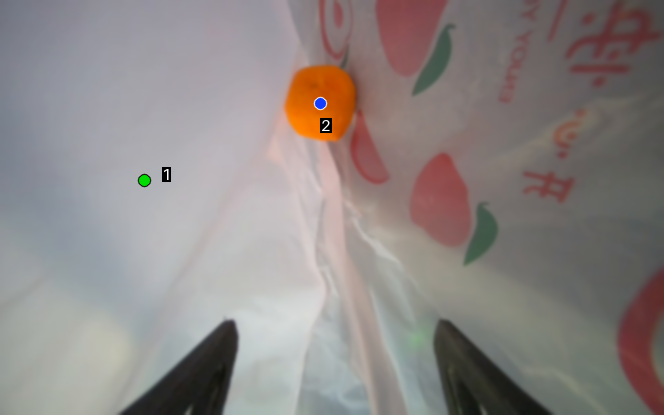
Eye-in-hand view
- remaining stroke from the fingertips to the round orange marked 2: 12 cm
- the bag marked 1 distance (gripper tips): 41 cm
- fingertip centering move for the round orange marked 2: 1 cm left; 7 cm up
